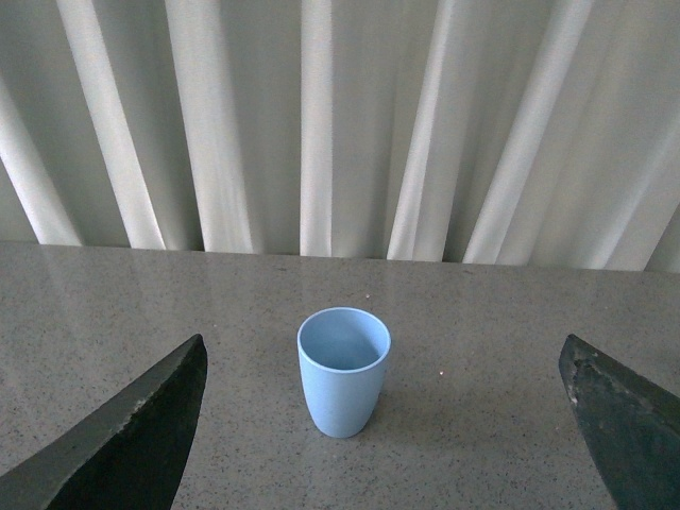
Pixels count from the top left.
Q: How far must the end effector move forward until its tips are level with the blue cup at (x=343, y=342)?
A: 23 centimetres along the approach axis.
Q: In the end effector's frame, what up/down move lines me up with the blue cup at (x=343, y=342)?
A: The gripper should go 20 centimetres down.
